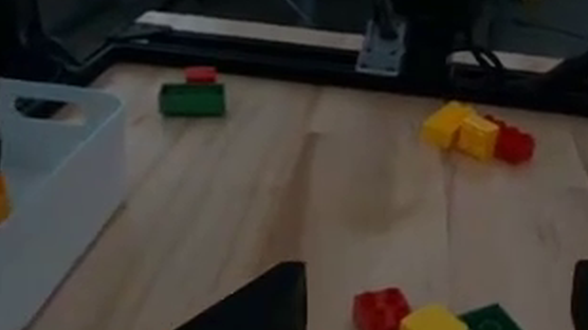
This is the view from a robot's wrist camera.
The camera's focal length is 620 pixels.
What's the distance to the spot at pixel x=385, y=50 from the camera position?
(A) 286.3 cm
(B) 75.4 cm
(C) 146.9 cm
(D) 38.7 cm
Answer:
(B) 75.4 cm
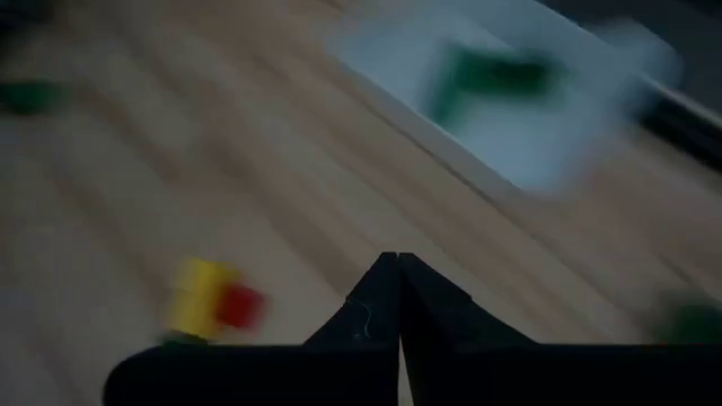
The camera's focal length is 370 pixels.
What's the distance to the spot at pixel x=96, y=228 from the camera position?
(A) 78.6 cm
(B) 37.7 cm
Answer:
(B) 37.7 cm
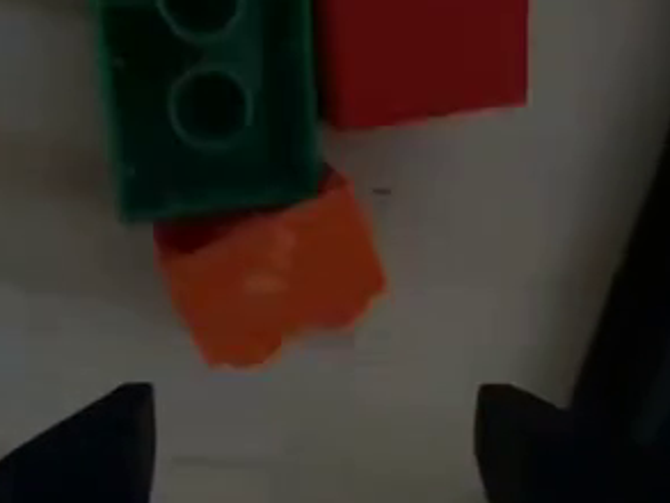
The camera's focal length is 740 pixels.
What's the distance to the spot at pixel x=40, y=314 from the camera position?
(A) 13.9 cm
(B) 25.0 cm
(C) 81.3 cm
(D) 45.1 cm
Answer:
(A) 13.9 cm
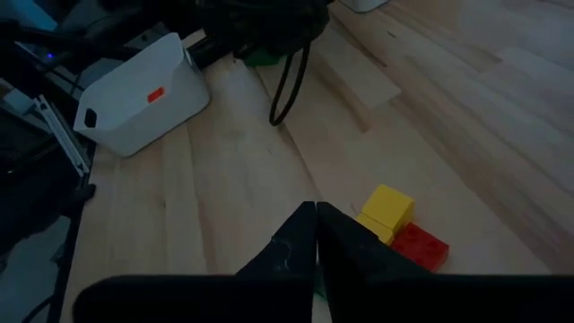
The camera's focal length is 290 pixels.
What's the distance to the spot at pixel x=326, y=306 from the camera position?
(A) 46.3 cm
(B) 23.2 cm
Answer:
(B) 23.2 cm
